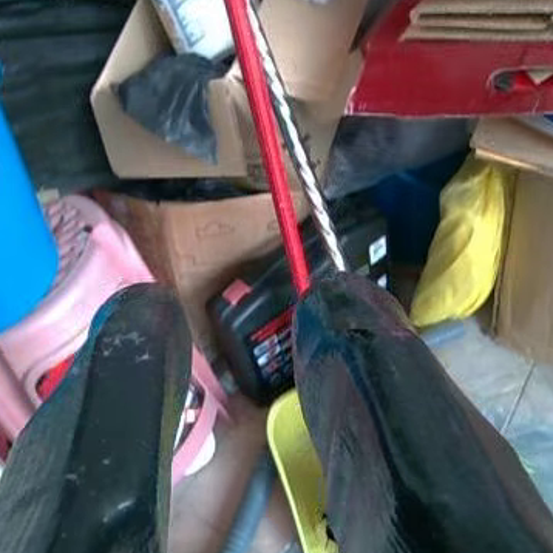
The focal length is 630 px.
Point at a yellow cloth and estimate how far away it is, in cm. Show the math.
Pixel: (456, 283)
Edge pixels: (434, 238), (501, 255)
Apparent size = √((501 − 434)² + (255 − 238)²) = 69 px
Real size ≈ 9.6 cm
Distance from the camera = focal length × real size ÷ apparent size = 630 × 9.6 ÷ 69 = 87.7 cm
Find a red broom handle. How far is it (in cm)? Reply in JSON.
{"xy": [251, 62], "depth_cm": 61.6}
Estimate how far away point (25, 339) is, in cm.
73.0
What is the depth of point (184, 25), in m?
0.834
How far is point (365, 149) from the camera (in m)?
0.855
